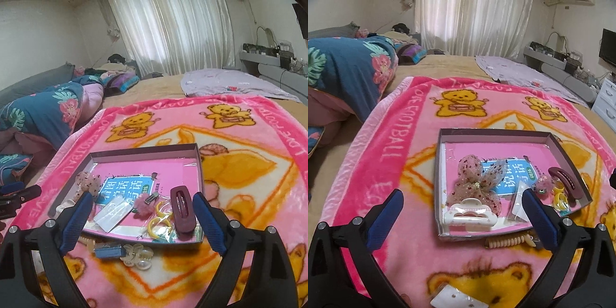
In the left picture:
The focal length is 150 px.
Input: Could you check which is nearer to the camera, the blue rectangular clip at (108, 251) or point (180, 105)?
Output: Closer: the blue rectangular clip at (108, 251)
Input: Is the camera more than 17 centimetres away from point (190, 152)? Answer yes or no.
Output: Yes
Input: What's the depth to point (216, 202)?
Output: Point (216, 202) sits about 23.8 centimetres away.
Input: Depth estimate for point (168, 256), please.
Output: 17.7 centimetres, roughly.
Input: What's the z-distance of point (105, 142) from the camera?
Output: I'd say 50.5 centimetres.
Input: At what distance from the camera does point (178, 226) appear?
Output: The depth is 19.5 centimetres.
